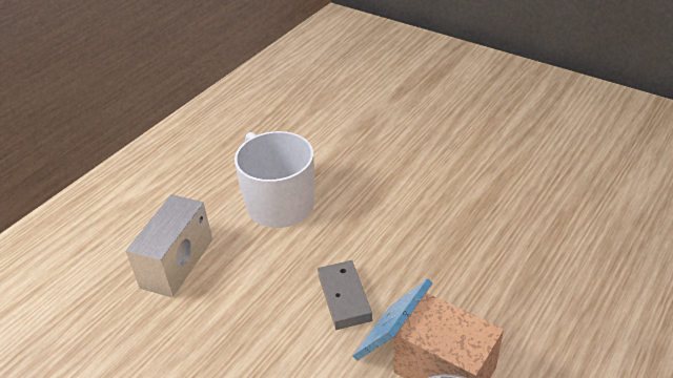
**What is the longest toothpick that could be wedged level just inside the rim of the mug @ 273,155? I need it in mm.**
77

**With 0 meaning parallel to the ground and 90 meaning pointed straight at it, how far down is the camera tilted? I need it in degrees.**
42

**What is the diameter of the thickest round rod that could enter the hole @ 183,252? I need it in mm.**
28

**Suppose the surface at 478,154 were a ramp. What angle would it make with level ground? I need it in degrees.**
0

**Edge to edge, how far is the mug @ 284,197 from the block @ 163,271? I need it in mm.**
45

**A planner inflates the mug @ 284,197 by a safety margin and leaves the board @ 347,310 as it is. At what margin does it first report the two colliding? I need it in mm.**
77

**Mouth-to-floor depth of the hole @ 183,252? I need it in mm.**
5

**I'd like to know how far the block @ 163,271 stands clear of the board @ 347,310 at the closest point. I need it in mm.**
125

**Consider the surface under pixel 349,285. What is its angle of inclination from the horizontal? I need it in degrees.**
0

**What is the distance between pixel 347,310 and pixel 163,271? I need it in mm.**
176

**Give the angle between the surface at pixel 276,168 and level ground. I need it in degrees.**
86

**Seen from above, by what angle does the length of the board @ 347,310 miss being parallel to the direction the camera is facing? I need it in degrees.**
12

